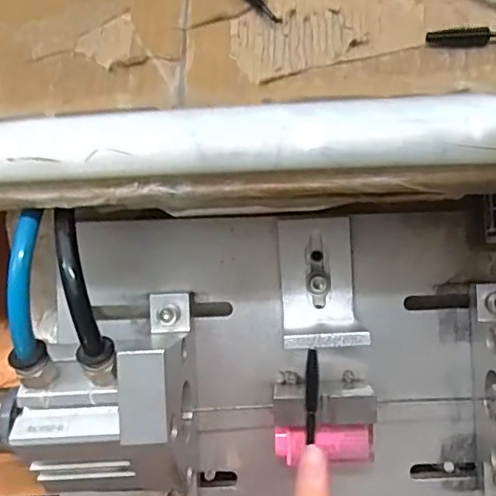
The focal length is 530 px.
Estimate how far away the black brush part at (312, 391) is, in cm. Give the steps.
Endpoints: (313, 349), (310, 444)
Physical size ≈ 3.9 cm
Size in pixels = √((313 − 310)² + (444 − 349)²) = 95 px
Depth = focal length × physical size ÷ size in pixels = 530 × 3.9 ÷ 95 = 21.8 cm
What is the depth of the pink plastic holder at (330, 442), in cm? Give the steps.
Endpoints: (273, 447), (372, 443)
Physical size ≈ 4.8 cm
Size in pixels = √((372 − 273)² + (447 − 443)²) = 99 px
Depth = focal length × physical size ÷ size in pixels = 530 × 4.8 ÷ 99 = 25.7 cm
